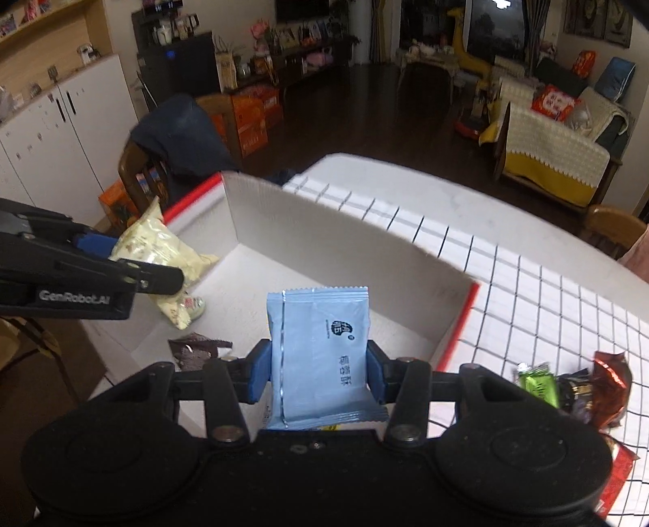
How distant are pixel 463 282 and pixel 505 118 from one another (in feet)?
5.710

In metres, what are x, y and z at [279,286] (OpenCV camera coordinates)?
(-0.043, 0.012, 0.338)

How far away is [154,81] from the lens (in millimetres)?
1488

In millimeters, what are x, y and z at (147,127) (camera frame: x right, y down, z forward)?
(-428, -374, 605)

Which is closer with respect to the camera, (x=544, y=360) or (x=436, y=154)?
(x=544, y=360)

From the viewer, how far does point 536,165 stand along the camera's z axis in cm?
135.5

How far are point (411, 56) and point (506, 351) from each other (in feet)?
10.379

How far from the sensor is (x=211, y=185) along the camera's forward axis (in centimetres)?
29.8

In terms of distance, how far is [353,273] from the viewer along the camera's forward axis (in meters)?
0.292

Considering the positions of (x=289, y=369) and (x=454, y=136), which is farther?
(x=454, y=136)

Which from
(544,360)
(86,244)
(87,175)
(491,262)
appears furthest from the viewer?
(87,175)

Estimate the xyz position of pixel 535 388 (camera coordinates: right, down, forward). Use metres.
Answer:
(0.216, 0.112, 0.228)

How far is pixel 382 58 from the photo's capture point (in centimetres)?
353.8

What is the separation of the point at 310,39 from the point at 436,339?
12.152 ft

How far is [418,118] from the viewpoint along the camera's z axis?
224.7cm

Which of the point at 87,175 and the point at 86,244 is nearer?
the point at 86,244

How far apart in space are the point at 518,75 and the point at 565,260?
4172 mm

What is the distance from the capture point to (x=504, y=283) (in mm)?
329

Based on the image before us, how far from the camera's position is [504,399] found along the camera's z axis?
0.227 ft

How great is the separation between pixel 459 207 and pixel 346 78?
11.390 feet

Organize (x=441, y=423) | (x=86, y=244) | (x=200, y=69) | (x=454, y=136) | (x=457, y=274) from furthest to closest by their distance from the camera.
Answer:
(x=454, y=136), (x=200, y=69), (x=441, y=423), (x=457, y=274), (x=86, y=244)

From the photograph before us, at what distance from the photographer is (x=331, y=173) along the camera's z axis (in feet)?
1.564

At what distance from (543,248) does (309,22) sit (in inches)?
153.46
